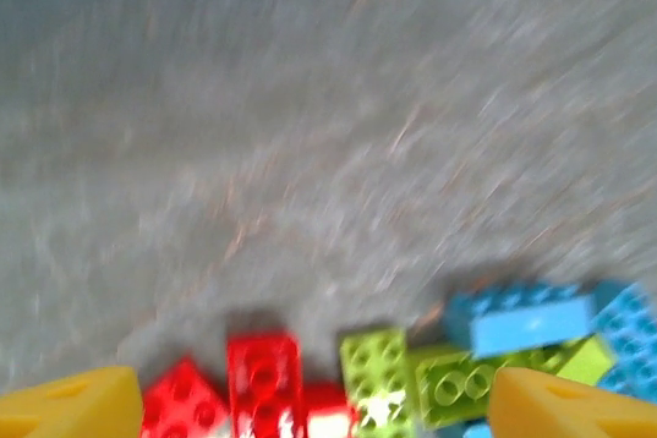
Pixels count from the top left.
**Question:** Asked to hand over the right-hand one of the two as seen in the picture, which would you give, the red lego at pixel (262, 362) or the lime green brick at pixel (371, 356)?
A. the lime green brick
B. the red lego
**Answer:** A

**Question:** If the arm on the image's right takes whichever of the two is further right, which does it take, the lime green brick at pixel (371, 356) or the red lego at pixel (262, 362)?
A. the red lego
B. the lime green brick
**Answer:** B

